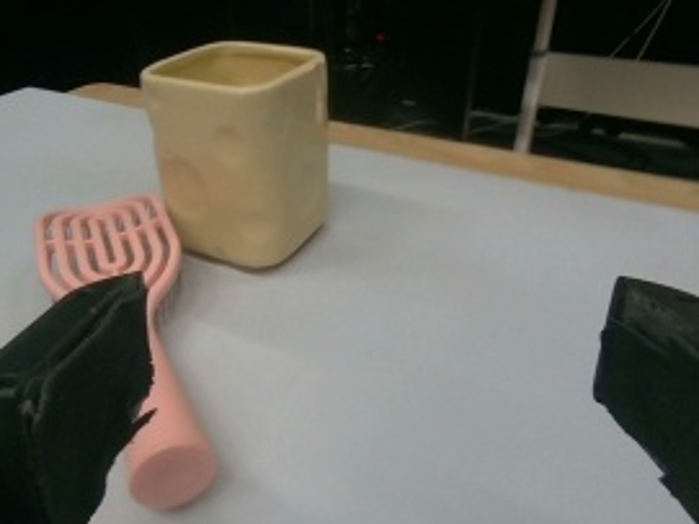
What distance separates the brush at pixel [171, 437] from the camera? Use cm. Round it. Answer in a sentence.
From the lens, the brush at pixel [171, 437] is about 19 cm away.

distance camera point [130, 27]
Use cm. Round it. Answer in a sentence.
From where the picture was taken, point [130, 27] is about 117 cm away.

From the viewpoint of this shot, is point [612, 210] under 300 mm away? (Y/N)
N.

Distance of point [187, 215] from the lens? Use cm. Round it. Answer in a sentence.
In this image, the depth of point [187, 215] is roughly 32 cm.

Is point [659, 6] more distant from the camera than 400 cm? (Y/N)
N.

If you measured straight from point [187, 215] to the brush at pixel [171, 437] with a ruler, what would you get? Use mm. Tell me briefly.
Straight-line distance, point [187, 215] to the brush at pixel [171, 437]: 162 mm.

